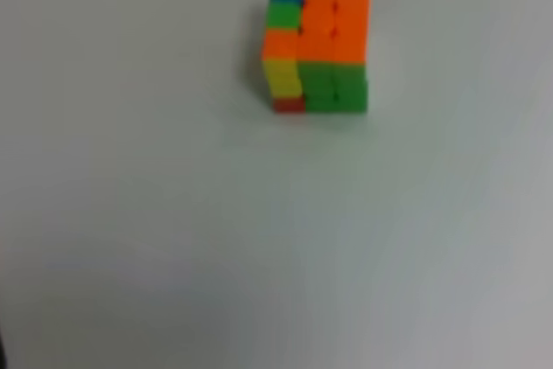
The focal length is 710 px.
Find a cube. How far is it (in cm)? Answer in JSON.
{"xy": [313, 55], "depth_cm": 36.3}
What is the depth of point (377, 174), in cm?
39.1
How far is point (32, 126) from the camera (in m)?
0.406
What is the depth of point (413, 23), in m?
0.435
